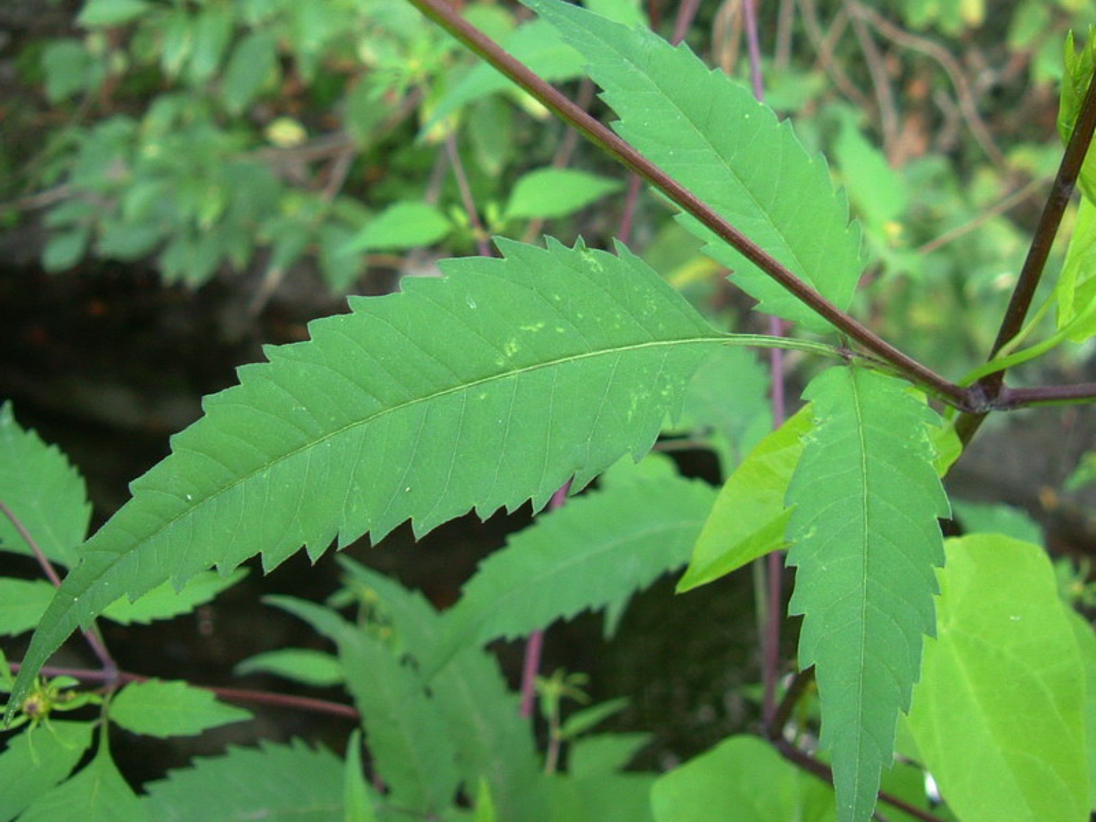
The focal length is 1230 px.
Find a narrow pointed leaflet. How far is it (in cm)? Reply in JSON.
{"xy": [406, 422], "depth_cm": 13.7}
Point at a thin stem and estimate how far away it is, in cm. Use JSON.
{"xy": [214, 689], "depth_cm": 18.4}
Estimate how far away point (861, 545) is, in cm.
13.5
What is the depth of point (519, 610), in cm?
19.6
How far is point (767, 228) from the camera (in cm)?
14.4
